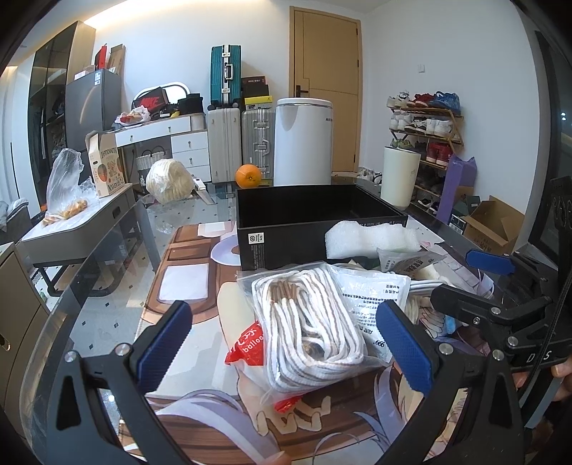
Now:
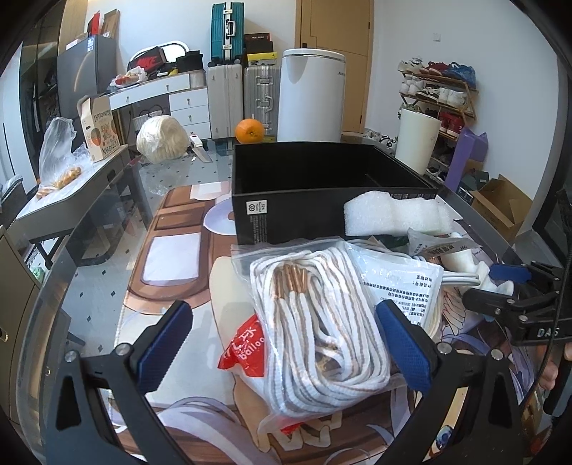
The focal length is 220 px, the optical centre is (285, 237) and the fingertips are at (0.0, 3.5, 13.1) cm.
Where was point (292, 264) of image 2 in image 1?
[284, 280]
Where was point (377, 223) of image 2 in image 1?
[348, 245]
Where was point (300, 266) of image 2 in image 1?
[290, 282]
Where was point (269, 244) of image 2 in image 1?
[266, 270]
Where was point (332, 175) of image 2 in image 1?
[320, 213]
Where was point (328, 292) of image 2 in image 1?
[312, 297]
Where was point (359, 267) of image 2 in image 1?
[339, 282]
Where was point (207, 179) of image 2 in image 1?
[209, 220]
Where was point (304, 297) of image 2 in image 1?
[293, 302]
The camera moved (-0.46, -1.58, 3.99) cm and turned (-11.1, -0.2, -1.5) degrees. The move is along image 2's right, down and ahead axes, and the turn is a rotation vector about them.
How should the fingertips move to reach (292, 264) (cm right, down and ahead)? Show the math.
In image 1: (284, 280)
Lens distortion: small
Corrected for the turn = (284, 280) rotated by (11.1, 0.2, 1.5) degrees = (284, 237)
Disparity in y = 237 - 264 = -27 px
Pixels from centre = 237 - 237 = 0 px
Depth = (focal length × move down - pixels from centre × move ahead) / disparity = (220 × (-1.58) - 0 × 3.99) / (-27) = (-347.6 - 0) / (-27) = -347.6 / (-27) = 12.9 cm
Right of the camera = (x - centre x) × depth / focal length = (292 - 285) × 12.9 / 220 = 0.4 cm
Down from the camera = (y - centre y) × depth / focal length = (264 - 237) × 12.9 / 220 = 1.6 cm
From the fingertips = (right, down, depth) - fingertips = (0.4, 1.6, 12.9) - (0.0, 3.5, 13.1) = (0.4, -1.9, -0.2) cm
Between the fingers? no
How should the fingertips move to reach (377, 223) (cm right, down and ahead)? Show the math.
In image 1: (348, 245)
Lens distortion: too large to triangulate
Depth ≈ 12.0 cm
Right of the camera ≈ 5.4 cm
Down from the camera ≈ -0.8 cm
From the fingertips = (right, down, depth) - fingertips = (5.4, -0.8, 12.0) - (0.0, 3.5, 13.1) = (5.4, -4.3, -1.1) cm
Between the fingers? no
